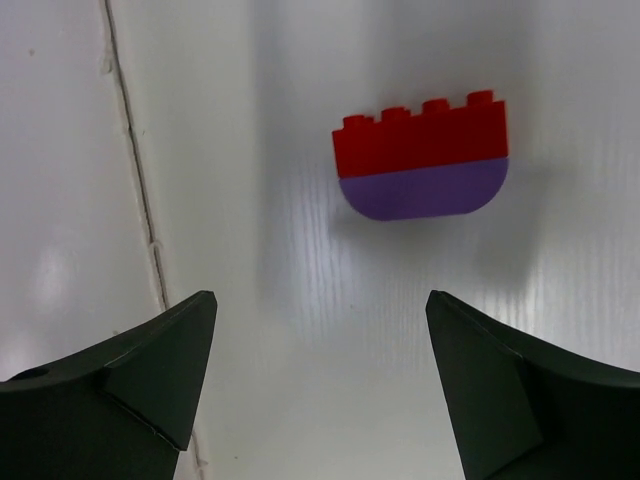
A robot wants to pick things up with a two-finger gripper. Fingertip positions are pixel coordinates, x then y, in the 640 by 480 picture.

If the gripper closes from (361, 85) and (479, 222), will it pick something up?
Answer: Yes

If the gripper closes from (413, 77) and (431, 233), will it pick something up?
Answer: Yes

